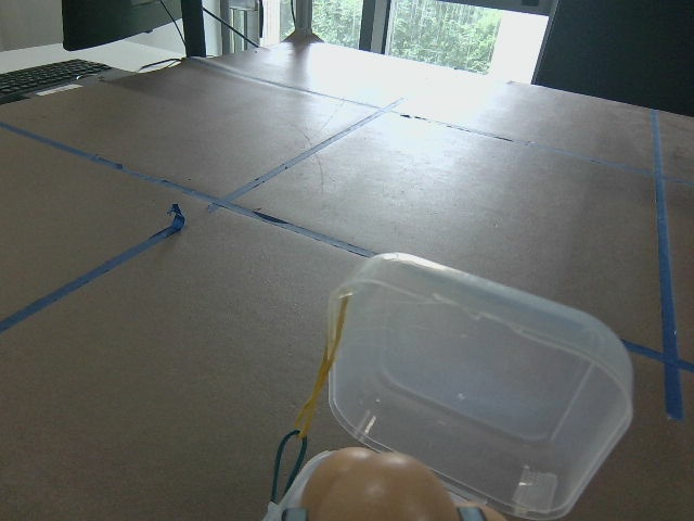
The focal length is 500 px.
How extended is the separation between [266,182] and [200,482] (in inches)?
13.88

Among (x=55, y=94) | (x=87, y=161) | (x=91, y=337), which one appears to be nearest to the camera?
(x=91, y=337)

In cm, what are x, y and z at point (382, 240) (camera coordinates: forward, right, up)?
(46.3, 3.2, 2.1)

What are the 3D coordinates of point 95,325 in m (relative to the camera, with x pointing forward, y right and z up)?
(0.335, -0.167, -0.041)

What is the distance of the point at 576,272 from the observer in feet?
1.467

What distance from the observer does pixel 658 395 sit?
331 millimetres

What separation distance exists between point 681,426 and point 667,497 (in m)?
0.061

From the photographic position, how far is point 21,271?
0.376m

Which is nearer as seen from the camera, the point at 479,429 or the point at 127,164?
the point at 479,429

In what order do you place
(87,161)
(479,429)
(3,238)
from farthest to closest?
(87,161) > (3,238) > (479,429)

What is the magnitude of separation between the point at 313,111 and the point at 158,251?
1.419 feet

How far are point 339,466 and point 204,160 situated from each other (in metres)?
0.484

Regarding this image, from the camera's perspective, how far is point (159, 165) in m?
0.555

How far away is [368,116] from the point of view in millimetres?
769

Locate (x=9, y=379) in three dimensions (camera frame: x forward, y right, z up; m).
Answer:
(0.291, -0.196, -0.067)

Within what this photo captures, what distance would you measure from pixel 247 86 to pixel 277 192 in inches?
16.15

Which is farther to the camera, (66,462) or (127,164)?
(127,164)

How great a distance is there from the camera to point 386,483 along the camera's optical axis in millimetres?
150

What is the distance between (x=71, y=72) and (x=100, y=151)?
665 millimetres

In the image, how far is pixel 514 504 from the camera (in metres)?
0.252

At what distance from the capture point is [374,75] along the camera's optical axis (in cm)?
100.2

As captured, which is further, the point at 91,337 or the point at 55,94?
the point at 55,94

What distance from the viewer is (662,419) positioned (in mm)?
314
